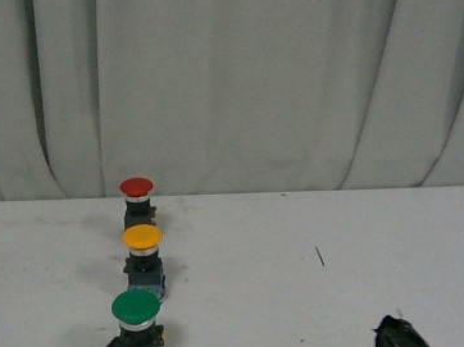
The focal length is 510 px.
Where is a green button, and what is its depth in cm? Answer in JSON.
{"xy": [135, 307], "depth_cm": 40.0}
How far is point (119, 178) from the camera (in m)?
0.70
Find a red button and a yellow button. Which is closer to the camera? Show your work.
Red button: at (135, 187), depth ~ 58.3 cm
Yellow button: at (142, 238), depth ~ 48.5 cm
Depths: 48.5 < 58.3
Closer: yellow button
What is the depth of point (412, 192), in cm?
71.8
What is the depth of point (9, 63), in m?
0.59
